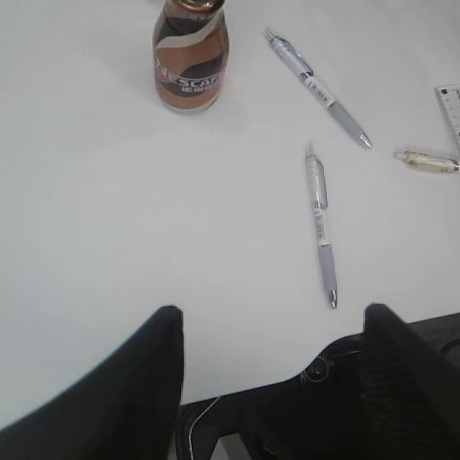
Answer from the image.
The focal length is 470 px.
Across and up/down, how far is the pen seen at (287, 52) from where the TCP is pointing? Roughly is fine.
Move the gripper 15 millimeters right and 56 millimeters up.
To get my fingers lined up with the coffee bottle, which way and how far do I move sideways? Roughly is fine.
Estimate: 54 millimeters left.
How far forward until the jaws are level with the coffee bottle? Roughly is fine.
Estimated 236 millimeters.
